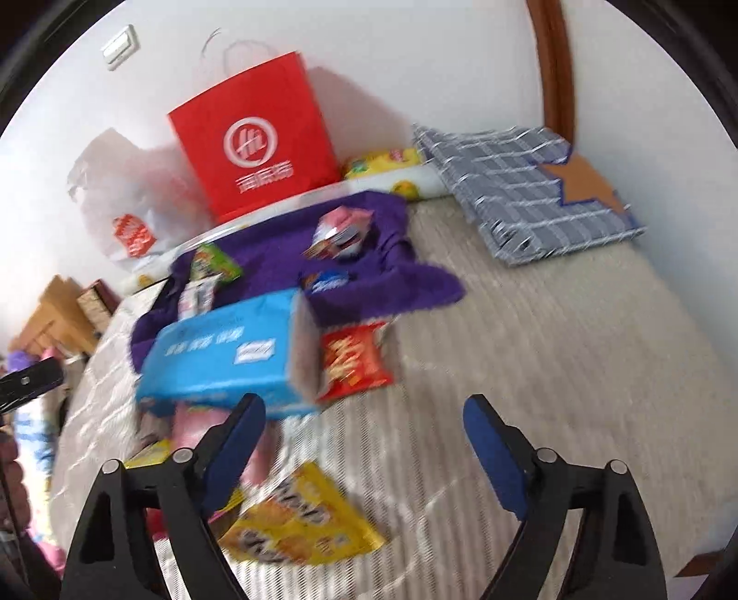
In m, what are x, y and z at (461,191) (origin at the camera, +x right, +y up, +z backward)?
(0.121, 0.161, -0.314)

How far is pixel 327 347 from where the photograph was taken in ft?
0.72

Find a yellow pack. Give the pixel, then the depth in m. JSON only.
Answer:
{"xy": [300, 520], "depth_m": 0.119}

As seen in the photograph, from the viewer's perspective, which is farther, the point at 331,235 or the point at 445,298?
the point at 331,235

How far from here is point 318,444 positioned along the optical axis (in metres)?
0.18

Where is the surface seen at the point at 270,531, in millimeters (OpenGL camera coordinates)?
(-46, -103, -106)

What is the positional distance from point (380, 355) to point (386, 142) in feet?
1.46

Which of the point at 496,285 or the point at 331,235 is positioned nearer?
the point at 496,285

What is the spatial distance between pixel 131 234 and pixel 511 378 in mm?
617

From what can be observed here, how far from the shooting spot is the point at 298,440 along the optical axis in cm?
18.7

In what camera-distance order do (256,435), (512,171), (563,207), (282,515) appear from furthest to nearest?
(512,171), (563,207), (282,515), (256,435)

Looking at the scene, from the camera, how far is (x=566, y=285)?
223 millimetres

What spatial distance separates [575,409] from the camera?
0.492 ft

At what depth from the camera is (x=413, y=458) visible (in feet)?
0.53

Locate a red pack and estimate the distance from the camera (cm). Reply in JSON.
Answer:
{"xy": [351, 359], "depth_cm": 20.1}

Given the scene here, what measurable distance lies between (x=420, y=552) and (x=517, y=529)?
0.06m

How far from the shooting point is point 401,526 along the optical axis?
134 millimetres

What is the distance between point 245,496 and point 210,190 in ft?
1.50

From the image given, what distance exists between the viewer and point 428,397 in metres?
0.19
